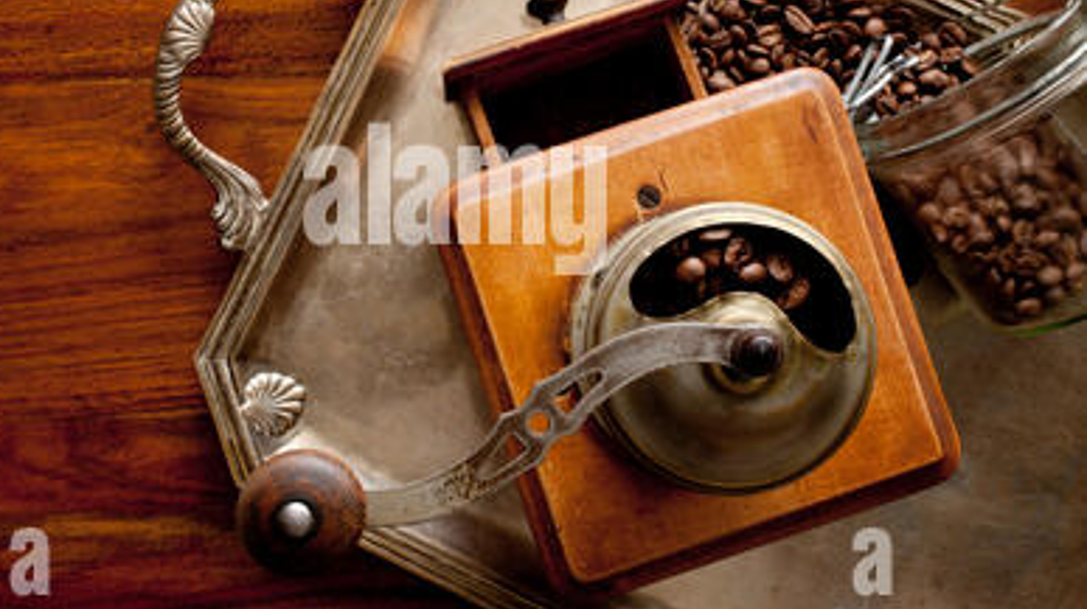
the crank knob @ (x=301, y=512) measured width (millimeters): 38
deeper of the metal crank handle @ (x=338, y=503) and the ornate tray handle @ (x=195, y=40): ornate tray handle
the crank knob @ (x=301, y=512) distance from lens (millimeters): 471
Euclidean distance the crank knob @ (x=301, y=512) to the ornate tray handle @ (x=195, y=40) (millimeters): 204
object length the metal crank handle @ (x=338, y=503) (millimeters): 167
